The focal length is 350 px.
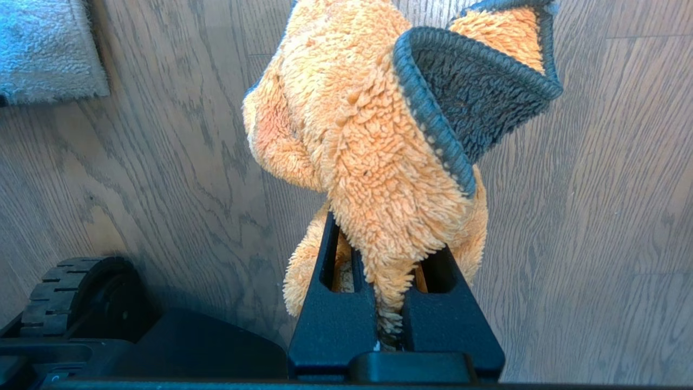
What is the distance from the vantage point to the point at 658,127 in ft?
1.35

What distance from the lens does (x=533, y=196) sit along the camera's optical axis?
0.46 meters

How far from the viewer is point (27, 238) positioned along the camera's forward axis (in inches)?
18.68

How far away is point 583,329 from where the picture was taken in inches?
21.44

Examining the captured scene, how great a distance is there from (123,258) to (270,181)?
9.54 inches

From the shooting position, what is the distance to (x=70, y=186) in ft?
1.45

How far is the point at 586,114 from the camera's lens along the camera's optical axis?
413 mm

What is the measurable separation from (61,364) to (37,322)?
61 millimetres

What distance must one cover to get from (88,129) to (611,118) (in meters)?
0.63

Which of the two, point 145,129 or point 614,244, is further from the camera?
point 614,244

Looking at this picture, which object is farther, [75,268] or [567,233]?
[567,233]

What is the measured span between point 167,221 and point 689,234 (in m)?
0.71

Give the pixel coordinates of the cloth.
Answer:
(373, 124)

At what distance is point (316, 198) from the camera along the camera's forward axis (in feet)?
1.49

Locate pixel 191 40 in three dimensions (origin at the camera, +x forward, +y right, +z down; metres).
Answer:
(0.374, -0.167, -0.165)

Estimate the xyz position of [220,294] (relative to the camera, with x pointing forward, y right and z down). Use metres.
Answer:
(0.519, -0.189, 0.151)

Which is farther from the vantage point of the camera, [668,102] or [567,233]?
[567,233]

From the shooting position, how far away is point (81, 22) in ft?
1.15
